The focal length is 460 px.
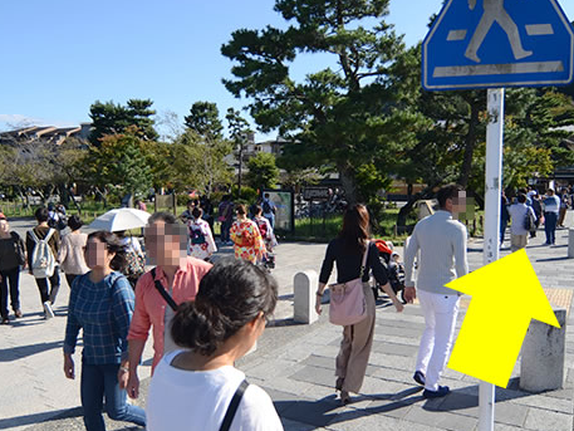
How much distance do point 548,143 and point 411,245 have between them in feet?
90.2

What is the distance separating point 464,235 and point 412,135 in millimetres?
12854

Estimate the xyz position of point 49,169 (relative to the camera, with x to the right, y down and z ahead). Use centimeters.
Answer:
(-1362, -265, 2807)

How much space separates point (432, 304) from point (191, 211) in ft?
26.8

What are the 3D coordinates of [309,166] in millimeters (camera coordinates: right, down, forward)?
(821, -1727, 16426)

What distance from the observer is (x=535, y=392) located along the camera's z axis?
13.3 ft

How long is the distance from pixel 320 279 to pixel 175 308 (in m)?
1.54

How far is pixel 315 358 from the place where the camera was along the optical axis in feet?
17.2

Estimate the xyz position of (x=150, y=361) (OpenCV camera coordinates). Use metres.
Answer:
(-1.59, 1.71, 5.52)

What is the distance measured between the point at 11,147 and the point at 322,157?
24067 mm

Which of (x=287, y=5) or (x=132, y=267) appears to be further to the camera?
(x=287, y=5)

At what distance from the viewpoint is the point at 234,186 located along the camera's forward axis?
29.0 m

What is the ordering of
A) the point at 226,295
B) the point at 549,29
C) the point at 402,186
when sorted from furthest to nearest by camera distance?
the point at 402,186 > the point at 549,29 > the point at 226,295

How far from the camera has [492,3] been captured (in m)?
2.04

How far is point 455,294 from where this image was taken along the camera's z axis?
3.93 metres

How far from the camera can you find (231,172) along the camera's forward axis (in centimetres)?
2903

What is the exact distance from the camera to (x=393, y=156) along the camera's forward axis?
55.6 feet

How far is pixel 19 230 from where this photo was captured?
21.4m

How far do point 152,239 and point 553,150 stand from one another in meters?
33.9

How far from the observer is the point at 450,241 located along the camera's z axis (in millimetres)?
3909

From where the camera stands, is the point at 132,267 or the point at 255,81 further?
the point at 255,81

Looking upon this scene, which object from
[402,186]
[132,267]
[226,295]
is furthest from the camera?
[402,186]

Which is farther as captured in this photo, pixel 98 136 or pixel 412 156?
pixel 98 136
